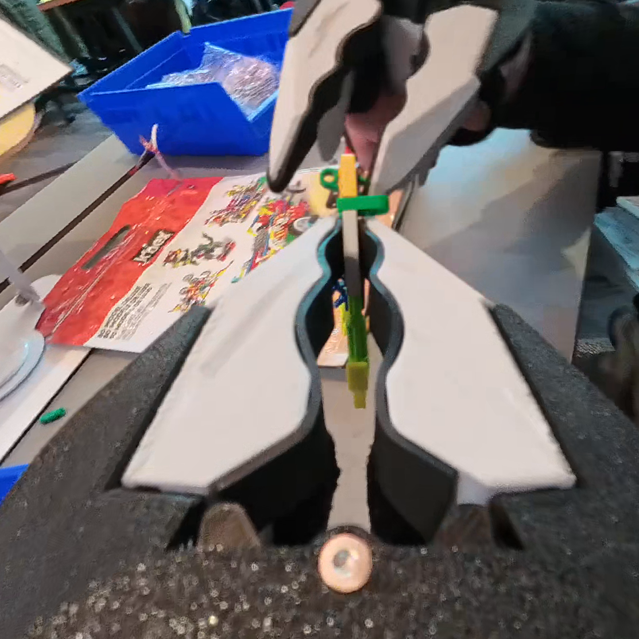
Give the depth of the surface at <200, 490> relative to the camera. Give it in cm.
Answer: 6.7 cm.
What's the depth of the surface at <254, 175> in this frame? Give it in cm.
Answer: 51.5 cm.
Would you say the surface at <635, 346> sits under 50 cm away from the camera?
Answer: Yep.
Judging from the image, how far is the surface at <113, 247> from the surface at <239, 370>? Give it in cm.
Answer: 49.1 cm.
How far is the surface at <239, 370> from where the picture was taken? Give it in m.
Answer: 0.083 m.
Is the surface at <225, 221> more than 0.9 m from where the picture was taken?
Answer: Nope.
